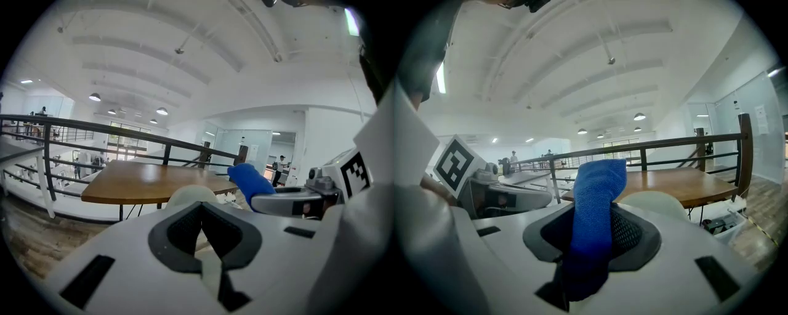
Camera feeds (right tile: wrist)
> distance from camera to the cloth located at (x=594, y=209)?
about 84 mm
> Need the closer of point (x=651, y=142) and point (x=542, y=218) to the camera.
point (x=542, y=218)
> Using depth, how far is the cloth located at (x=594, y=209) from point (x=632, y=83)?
about 4300 mm
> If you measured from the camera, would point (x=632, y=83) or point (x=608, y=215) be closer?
point (x=608, y=215)
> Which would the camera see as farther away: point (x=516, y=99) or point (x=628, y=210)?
point (x=516, y=99)
